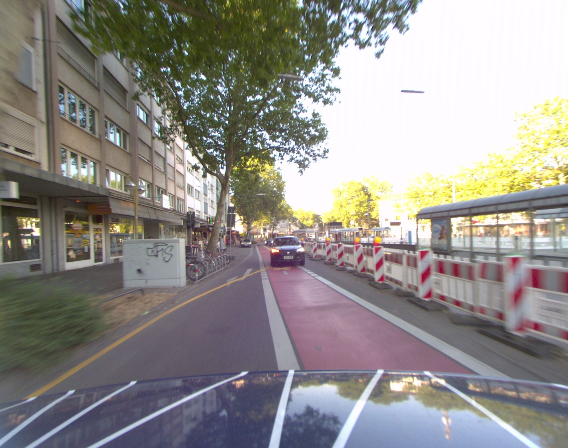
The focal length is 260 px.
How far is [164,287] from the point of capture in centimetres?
800

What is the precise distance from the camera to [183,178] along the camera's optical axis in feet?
100

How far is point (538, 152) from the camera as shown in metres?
32.0

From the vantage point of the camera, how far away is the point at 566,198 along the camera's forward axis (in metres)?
8.36

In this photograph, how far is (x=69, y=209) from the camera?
40.5 ft

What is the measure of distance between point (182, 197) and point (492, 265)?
2795cm

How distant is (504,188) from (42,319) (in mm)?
49618

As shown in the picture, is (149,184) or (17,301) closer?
(17,301)

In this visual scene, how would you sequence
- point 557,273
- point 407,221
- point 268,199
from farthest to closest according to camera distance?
point 407,221
point 268,199
point 557,273

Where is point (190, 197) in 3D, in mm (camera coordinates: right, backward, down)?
(-11357, -32768, -3155)

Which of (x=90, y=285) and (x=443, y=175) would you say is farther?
(x=443, y=175)

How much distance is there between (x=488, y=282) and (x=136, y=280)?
865cm

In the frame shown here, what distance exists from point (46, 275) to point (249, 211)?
38.8 meters

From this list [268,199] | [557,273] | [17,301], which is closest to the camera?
[17,301]

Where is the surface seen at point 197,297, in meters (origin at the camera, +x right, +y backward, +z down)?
(-2.54, -7.74, 2.18)

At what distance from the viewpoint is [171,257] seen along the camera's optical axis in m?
8.04

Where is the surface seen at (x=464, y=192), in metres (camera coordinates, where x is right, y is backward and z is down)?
(36.51, -52.40, -6.22)

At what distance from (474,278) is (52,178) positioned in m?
11.5

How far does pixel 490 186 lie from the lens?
48901mm

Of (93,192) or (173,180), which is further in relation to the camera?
(173,180)

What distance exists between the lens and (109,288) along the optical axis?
8885 millimetres

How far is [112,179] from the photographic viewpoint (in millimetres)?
16794

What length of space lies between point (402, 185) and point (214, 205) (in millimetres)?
44965
